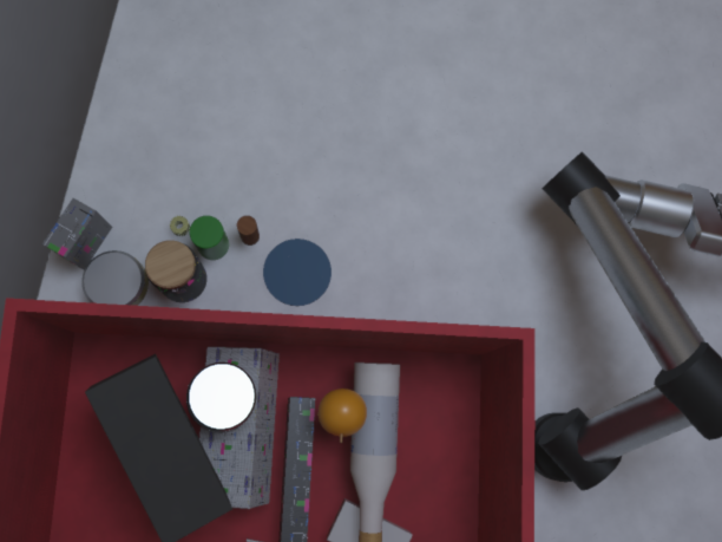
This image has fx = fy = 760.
In this picture, how far from the camera is the cylinder seen at 209,237? Answer in a sentence.
From the viewpoint of this photo, the cylinder seen at 209,237 is 102.2 centimeters away.
Find the depth of the box seen at 296,474. Answer in a sentence.
The box seen at 296,474 appears at a camera distance of 100.1 centimeters.
Based on this photo, what's the distance between the coaster seen at 297,272 and the cylinder seen at 209,237? Answer in a sentence.
Measured point to point, the coaster seen at 297,272 and the cylinder seen at 209,237 are 14.4 centimeters apart.
Can you tell how far the jar seen at 176,271 is from the camera? Answer in a sentence.
Looking through the camera, the jar seen at 176,271 is about 97.3 centimeters away.
